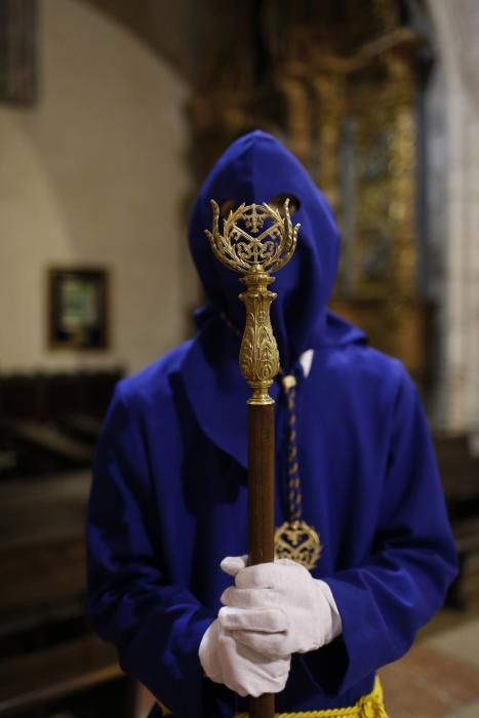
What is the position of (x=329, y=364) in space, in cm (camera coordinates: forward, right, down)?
(141, 17, 1)

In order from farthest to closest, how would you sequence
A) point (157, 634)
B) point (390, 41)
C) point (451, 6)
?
point (390, 41)
point (451, 6)
point (157, 634)

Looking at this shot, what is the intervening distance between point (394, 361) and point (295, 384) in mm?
246

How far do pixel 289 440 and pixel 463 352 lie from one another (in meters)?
5.45

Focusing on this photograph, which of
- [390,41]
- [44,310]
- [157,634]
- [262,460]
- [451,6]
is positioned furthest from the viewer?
[44,310]

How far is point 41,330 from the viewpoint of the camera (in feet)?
29.1

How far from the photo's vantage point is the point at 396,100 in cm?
654

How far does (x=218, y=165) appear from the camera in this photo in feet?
4.36

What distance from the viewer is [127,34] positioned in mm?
9398

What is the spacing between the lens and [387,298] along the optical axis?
6.58 metres

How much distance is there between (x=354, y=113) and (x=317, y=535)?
655 cm

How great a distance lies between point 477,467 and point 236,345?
4027mm

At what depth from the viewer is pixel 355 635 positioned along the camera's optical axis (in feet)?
3.71

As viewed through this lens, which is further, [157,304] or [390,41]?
[157,304]

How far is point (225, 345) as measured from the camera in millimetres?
1375

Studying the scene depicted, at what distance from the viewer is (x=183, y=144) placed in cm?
977

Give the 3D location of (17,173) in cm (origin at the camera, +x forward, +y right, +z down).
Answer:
(873, -266, -222)

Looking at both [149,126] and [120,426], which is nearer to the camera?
[120,426]

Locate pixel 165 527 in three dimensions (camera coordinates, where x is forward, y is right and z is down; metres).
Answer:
(1.29, -0.13, 0.30)

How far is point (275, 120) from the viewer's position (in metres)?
8.32

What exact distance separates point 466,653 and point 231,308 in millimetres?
2896

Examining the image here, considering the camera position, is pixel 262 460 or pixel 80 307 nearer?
pixel 262 460

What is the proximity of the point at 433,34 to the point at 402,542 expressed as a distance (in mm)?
6065
